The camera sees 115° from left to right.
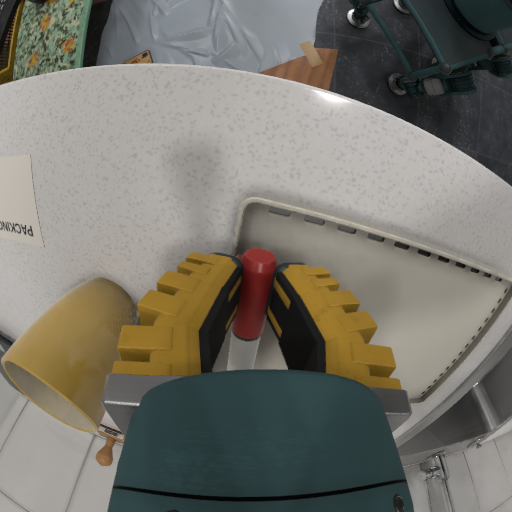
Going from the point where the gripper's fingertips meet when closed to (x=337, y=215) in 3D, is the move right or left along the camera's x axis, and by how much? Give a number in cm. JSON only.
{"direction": "right", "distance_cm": 4.4}

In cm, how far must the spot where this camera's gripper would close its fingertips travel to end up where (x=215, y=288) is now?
2.9

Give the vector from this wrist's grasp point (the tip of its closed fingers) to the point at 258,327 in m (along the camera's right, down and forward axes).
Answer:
(0.002, 0.018, 0.014)

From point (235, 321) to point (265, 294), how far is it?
0.082 ft

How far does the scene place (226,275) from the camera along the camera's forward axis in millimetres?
102

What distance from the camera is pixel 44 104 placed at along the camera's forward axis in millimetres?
107

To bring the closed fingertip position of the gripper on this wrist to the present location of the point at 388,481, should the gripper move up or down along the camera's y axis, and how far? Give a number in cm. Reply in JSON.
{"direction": "down", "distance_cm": 1.8}

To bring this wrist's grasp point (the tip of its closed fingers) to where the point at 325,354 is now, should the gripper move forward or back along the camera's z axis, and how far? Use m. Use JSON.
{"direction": "back", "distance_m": 0.044}

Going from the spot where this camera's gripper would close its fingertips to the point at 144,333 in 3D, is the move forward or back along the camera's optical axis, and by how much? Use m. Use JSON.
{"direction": "back", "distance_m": 0.051}

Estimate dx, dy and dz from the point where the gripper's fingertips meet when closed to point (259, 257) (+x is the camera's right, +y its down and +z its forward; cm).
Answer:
(0.2, -1.9, 0.0)

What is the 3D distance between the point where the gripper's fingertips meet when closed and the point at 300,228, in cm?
4.8

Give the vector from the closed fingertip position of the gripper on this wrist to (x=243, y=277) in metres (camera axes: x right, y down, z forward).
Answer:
(-0.005, -0.010, 0.000)

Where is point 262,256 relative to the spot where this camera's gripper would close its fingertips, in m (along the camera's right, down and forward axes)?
(0.003, -0.019, 0.002)

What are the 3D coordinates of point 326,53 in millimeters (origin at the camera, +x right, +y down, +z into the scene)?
(272, -783, 747)

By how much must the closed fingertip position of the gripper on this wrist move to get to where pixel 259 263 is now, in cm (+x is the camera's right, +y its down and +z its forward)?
(0.2, -1.6, -0.4)

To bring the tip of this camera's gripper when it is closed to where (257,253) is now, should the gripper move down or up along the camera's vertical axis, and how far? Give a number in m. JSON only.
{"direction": "up", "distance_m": 0.021}

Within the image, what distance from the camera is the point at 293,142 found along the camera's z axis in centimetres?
12.0

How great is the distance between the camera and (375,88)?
79.5cm

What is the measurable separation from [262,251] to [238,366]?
0.07 m
